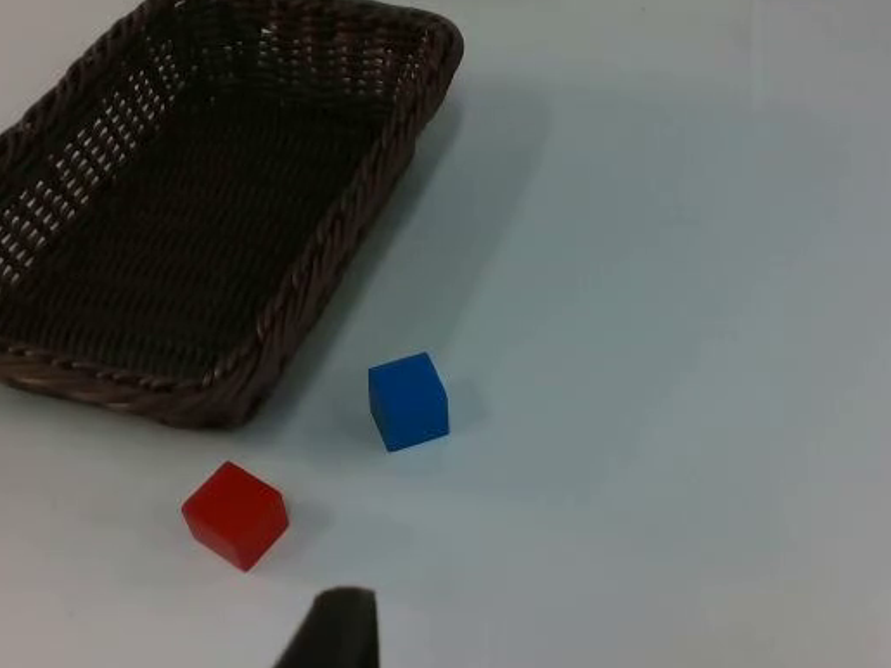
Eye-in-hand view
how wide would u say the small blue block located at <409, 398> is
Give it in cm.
3.7
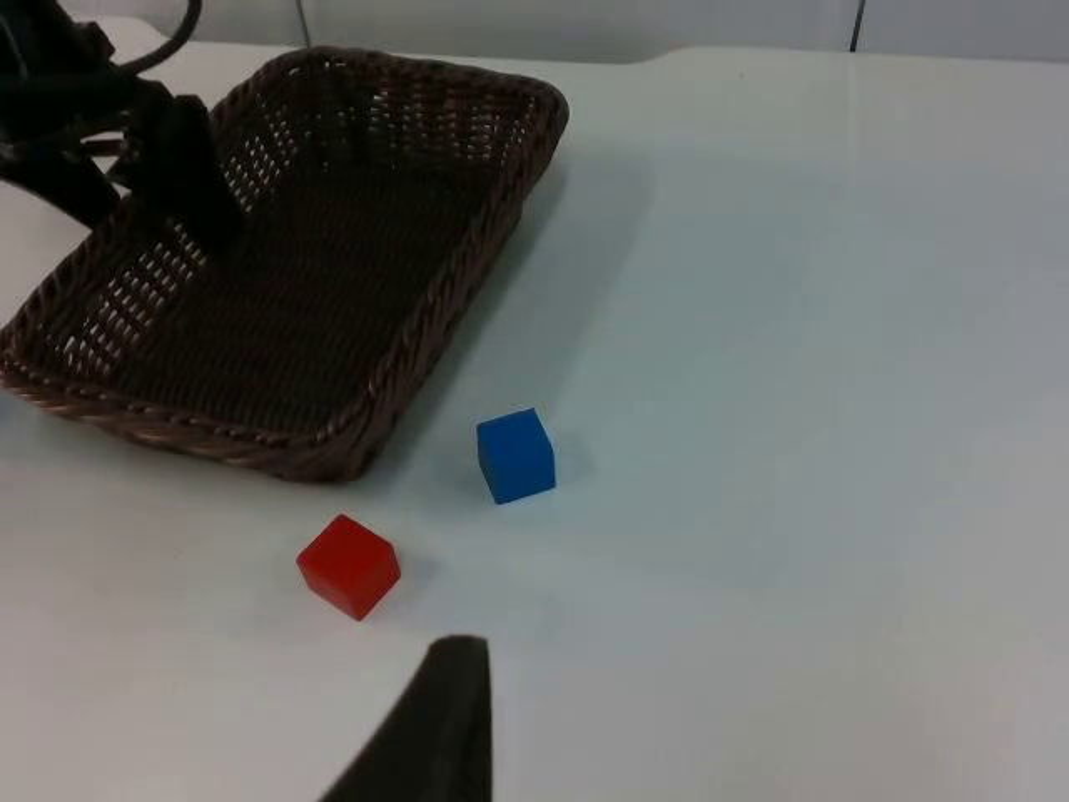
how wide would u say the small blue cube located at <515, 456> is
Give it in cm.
3.7
